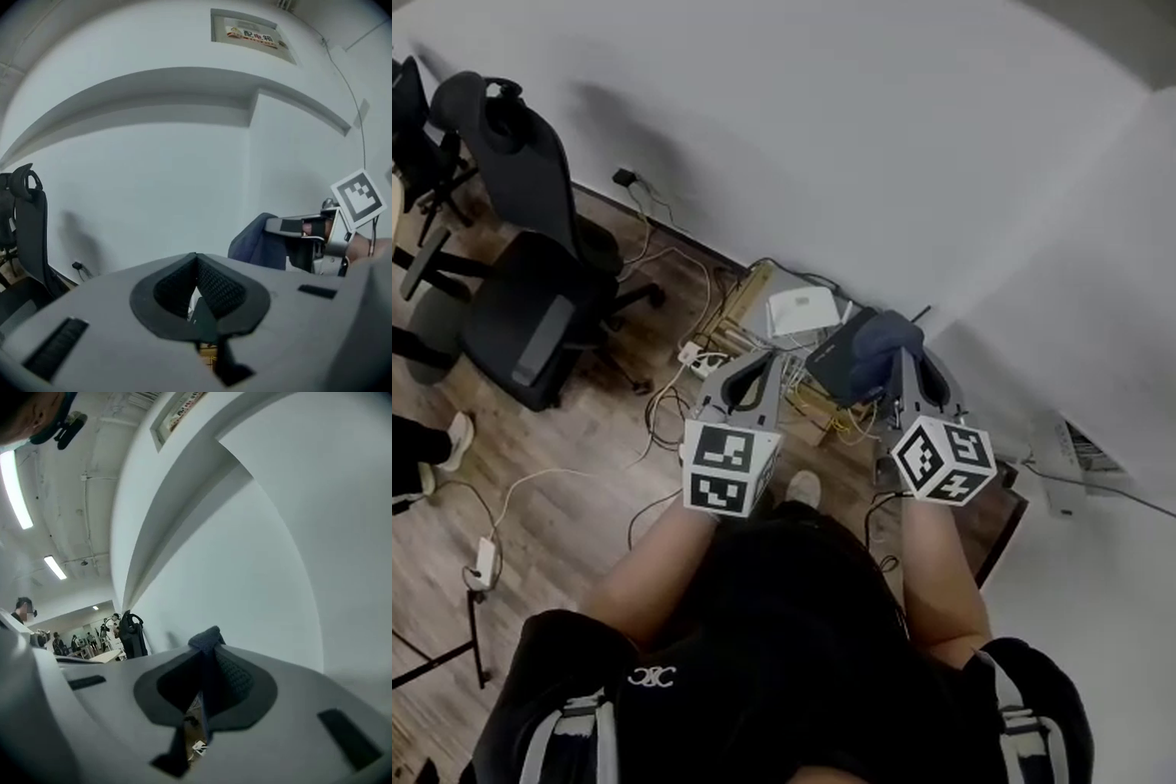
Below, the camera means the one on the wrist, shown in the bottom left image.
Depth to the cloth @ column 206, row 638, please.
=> Approximately 99 mm
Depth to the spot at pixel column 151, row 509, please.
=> Approximately 456 mm
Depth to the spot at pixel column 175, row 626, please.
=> Approximately 914 mm
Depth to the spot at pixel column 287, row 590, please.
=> Approximately 279 mm
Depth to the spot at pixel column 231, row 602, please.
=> Approximately 450 mm
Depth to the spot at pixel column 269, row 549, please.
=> Approximately 295 mm
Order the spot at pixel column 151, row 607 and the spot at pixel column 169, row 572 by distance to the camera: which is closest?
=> The spot at pixel column 169, row 572
